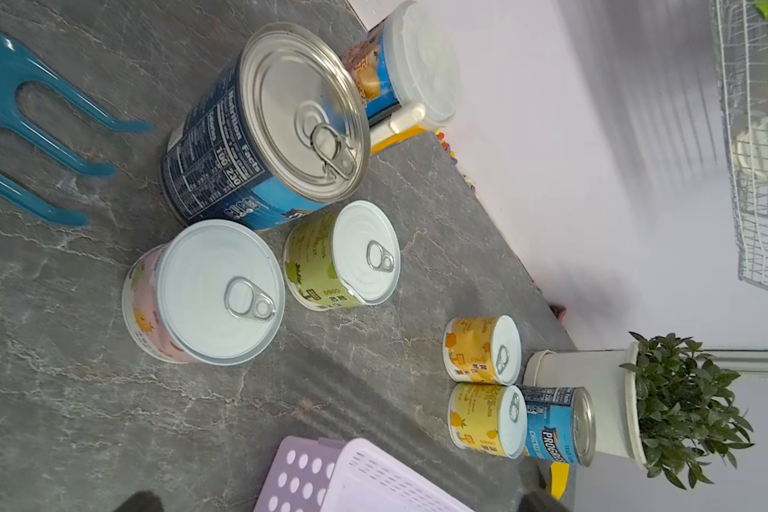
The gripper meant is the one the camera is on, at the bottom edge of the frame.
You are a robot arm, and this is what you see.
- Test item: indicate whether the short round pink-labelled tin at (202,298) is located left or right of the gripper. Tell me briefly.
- Easy: left.
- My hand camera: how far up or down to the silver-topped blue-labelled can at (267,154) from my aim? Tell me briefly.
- 62 mm up in the tool frame.
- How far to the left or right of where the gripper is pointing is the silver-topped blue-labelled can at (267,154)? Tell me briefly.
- Probably 31 mm left.
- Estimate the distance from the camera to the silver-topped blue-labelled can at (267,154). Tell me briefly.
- It's 178 mm away.
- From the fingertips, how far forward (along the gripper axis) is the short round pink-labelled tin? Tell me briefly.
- Close to 117 mm.
